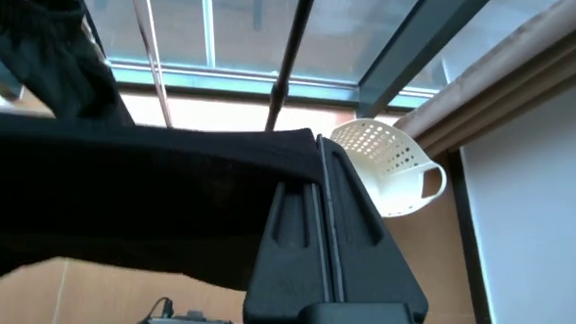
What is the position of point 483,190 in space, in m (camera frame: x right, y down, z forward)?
(0.828, 0.120, 1.322)

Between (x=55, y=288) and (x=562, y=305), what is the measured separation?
5.542 ft

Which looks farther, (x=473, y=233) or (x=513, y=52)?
(x=473, y=233)

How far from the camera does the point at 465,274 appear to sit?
1382mm

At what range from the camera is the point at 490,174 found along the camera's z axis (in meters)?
1.29

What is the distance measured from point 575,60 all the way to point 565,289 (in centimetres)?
70.5

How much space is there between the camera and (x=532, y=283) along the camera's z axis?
3.599 ft

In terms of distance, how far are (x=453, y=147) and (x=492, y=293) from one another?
0.64m

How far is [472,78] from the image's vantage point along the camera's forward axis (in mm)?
1017

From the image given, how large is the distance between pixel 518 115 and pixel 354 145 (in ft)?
1.99

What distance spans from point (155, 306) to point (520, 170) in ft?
4.66

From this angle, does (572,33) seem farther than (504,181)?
No

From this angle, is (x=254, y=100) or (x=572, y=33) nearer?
(x=572, y=33)

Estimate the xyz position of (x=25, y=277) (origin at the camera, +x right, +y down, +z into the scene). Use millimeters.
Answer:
(-901, 397, 1082)

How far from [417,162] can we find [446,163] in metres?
0.45

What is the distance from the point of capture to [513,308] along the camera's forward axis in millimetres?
1162

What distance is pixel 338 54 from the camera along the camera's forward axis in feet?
4.29

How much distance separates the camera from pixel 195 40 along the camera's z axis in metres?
1.23

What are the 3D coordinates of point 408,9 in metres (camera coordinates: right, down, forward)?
(0.408, -0.517, 1.061)

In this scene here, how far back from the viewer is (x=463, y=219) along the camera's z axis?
142.2 cm

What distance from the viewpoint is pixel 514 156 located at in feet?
3.88
